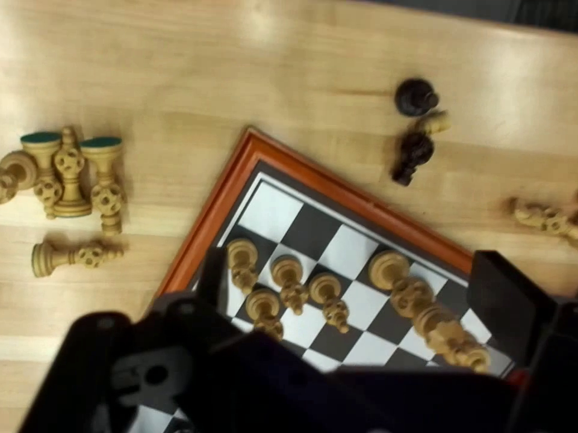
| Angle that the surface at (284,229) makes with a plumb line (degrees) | 89 |
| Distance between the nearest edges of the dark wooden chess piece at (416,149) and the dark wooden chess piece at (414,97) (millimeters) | 14 |
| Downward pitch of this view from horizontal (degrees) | 69 |
